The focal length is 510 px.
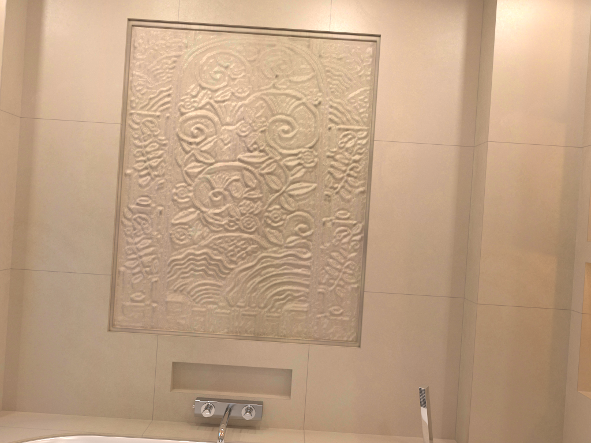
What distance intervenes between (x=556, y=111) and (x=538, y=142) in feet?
0.46

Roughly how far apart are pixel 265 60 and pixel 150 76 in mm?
492

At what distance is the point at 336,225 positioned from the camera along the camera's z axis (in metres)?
2.18

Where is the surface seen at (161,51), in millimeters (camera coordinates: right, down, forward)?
(-570, -725, 2184)

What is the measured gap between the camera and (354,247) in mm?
2184

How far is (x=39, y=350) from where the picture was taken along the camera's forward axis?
2159mm

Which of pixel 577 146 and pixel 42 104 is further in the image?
pixel 42 104

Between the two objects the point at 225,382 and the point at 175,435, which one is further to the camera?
the point at 225,382

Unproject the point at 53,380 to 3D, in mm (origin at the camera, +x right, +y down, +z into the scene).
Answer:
(-1022, 671, 2160)

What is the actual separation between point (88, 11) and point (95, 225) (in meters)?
0.90

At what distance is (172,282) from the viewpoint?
2.19 m

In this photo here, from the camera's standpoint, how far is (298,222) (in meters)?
2.19

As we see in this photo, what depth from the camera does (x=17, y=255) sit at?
7.08 feet

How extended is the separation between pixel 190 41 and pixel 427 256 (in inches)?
53.4

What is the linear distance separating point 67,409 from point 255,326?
866 mm

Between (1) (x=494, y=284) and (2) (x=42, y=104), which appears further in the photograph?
(2) (x=42, y=104)

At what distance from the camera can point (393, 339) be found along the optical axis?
7.08 feet

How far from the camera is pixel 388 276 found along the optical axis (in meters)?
2.16

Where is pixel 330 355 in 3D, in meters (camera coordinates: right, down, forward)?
(0.15, 0.57, 2.16)

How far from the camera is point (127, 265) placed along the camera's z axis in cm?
218

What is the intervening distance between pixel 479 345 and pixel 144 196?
1500 millimetres
